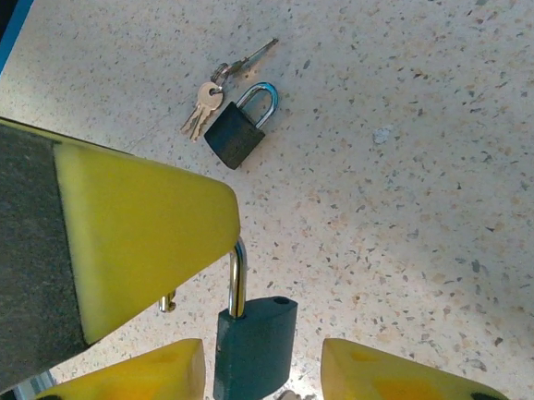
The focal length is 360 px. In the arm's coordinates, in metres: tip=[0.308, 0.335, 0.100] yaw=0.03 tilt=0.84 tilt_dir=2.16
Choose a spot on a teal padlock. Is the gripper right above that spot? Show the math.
Teal padlock: at (256, 341)
Going straight down, the gripper lands at: (262, 356)
Error right in the picture ≈ 0.002 m
Error up in the picture ≈ 0.005 m
Picture right, in the arm's axes = (cos(yaw), sin(yaw)) = (cos(0.03), sin(0.03)) = (1.000, 0.030)
Picture up, in the arm's axes = (-sin(yaw), cos(yaw)) = (-0.030, 1.000)
Move = error right × picture right + error up × picture up = 0.002 × (1.000, 0.030) + 0.005 × (-0.030, 1.000) = (0.002, 0.005) m
Goal = tip + move = (0.308, 0.335) + (0.002, 0.005) = (0.310, 0.340) m
Length of the move = √(0.002² + 0.005²) = 0.005 m
Lined up (within 0.02 m)? 0.005 < 0.02, so yes
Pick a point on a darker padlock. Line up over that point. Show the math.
Darker padlock: at (236, 134)
Going straight down, the gripper lands at: (262, 356)
Error right in the picture ≈ -0.060 m
Error up in the picture ≈ 0.110 m
Picture right, in the arm's axes = (cos(yaw), sin(yaw)) = (cos(0.03), sin(0.03)) = (1.000, 0.030)
Picture up, in the arm's axes = (-sin(yaw), cos(yaw)) = (-0.030, 1.000)
Move = error right × picture right + error up × picture up = -0.060 × (1.000, 0.030) + 0.110 × (-0.030, 1.000) = (-0.063, 0.108) m
Goal = tip + move = (0.308, 0.335) + (-0.063, 0.108) = (0.245, 0.443) m
Length of the move = √((-0.063)² + 0.108²) = 0.125 m
Already lined up (within 0.02 m)? 0.125 ≥ 0.02, so no
